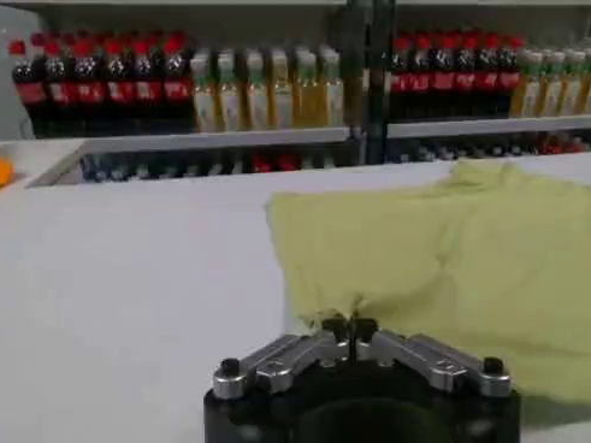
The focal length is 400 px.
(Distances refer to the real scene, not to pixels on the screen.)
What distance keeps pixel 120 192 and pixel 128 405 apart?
1.320ft

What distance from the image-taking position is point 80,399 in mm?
288

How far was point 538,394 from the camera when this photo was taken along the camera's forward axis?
0.27 m

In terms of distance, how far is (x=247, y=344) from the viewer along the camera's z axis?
0.33 metres

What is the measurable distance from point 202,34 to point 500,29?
41.38 inches

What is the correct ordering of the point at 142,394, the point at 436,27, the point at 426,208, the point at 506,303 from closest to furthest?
the point at 142,394 < the point at 506,303 < the point at 426,208 < the point at 436,27

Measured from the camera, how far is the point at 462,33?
4.025 ft

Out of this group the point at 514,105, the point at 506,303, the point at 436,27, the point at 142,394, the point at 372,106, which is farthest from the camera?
the point at 436,27

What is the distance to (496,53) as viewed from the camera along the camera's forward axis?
1.13m

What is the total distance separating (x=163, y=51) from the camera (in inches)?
42.13

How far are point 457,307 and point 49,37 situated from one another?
1.25 meters

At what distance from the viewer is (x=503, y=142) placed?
4.688 ft

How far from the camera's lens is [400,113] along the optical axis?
3.871ft

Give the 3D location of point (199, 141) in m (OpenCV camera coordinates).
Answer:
(-0.264, -0.221, 1.124)

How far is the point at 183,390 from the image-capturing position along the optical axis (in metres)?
0.29

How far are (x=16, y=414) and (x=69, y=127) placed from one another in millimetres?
993

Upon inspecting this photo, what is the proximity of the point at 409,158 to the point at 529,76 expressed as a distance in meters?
0.44

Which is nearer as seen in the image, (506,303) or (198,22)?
(506,303)

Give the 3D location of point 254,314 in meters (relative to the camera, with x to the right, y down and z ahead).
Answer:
(-0.036, 0.084, 0.360)

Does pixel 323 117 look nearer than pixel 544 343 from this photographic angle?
No

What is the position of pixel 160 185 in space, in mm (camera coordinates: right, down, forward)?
(-208, -55, 634)

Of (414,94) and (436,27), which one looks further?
(436,27)

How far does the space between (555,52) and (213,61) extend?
3.406 feet
